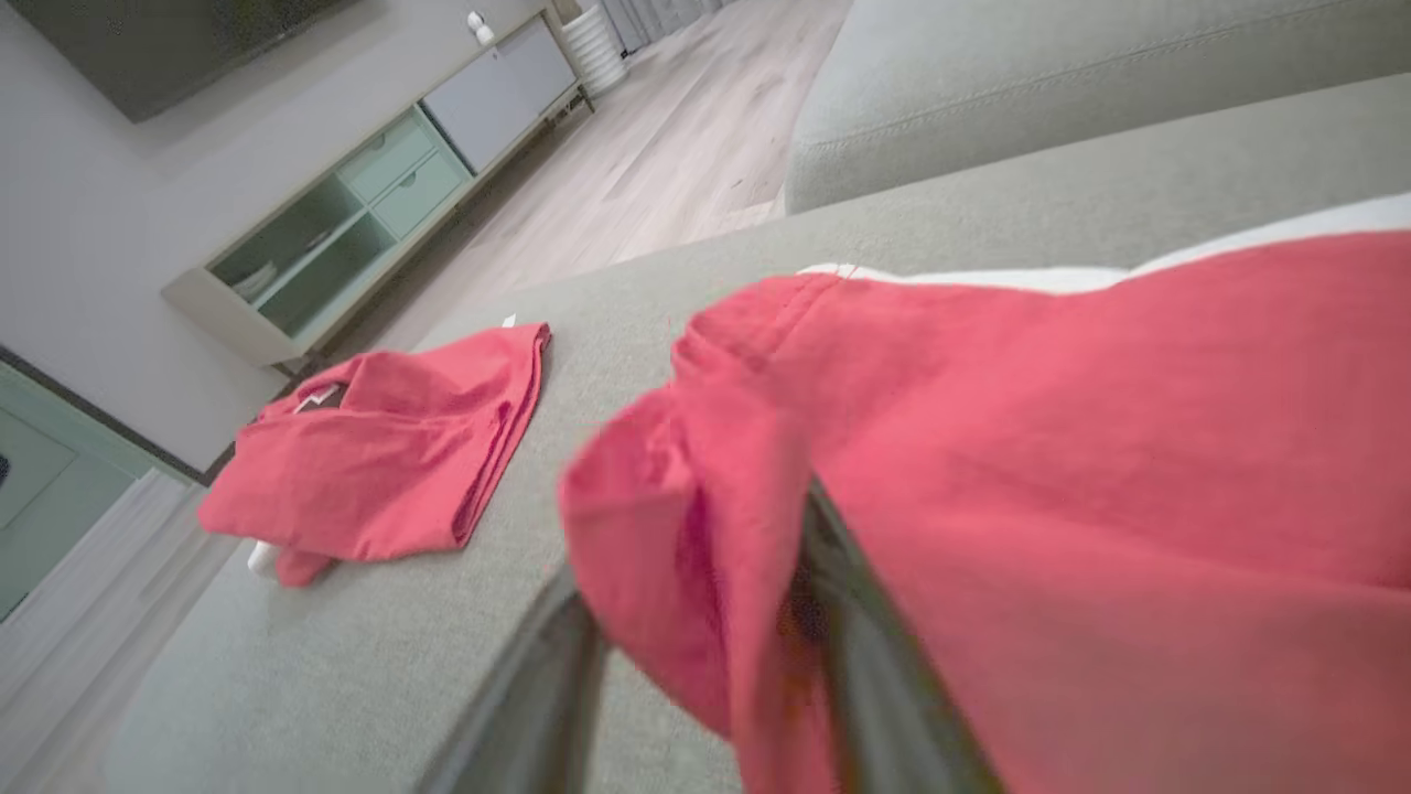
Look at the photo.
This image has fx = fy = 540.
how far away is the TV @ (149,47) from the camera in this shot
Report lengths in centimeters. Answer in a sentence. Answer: The distance between the lens and the TV @ (149,47) is 152.2 cm.
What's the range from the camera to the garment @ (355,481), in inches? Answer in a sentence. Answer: The garment @ (355,481) appears at a camera distance of 11.8 in.
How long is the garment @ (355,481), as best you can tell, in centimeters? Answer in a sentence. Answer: A ruler laid along the garment @ (355,481) would read about 19.2 cm.
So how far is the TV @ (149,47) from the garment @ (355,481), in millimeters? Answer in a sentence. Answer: A straight line from the TV @ (149,47) to the garment @ (355,481) would be 2280 mm long.
